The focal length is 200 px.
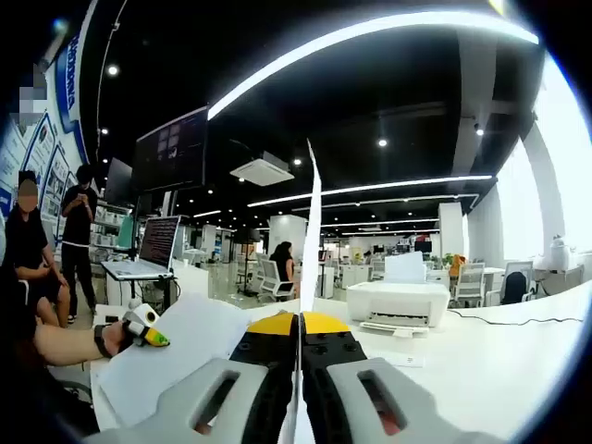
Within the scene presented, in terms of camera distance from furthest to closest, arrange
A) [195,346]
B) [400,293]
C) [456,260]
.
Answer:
[456,260], [400,293], [195,346]

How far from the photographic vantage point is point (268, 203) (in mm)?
5216

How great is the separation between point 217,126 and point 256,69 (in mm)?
1483

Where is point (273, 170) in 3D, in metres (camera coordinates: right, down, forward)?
(-0.419, -0.960, 3.365)

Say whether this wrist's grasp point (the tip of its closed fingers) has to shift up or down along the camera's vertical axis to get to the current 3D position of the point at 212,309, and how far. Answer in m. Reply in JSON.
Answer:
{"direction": "down", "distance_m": 0.097}

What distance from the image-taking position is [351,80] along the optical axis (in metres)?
1.71

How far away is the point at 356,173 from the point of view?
383.8 centimetres

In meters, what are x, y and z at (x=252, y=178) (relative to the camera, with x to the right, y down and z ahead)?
(-0.885, -0.919, 3.791)

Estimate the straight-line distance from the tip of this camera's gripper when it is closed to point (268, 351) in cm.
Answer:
6.3

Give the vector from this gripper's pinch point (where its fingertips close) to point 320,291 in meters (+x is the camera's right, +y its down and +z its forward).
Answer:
(0.471, 1.321, 3.660)

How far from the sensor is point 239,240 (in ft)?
15.88

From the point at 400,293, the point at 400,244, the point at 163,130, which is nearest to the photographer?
the point at 400,293

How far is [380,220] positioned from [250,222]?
148.44 inches

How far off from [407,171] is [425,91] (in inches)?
83.11

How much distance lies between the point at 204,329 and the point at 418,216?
20.150 ft

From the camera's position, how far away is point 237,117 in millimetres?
2406

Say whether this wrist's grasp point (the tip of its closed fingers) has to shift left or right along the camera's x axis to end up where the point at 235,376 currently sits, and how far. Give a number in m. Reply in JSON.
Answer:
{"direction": "left", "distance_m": 0.033}

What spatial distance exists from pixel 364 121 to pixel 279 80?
52.05 inches

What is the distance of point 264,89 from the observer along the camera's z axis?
191.2 cm

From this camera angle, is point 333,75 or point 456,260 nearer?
point 333,75

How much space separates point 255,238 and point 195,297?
4755 mm

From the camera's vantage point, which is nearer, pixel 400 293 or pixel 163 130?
pixel 400 293

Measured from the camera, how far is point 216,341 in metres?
0.23

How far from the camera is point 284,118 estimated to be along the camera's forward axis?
245.4cm

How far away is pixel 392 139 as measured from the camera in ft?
8.68

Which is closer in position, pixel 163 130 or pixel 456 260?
pixel 163 130

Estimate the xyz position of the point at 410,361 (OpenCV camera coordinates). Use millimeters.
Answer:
(283, 341, 333)
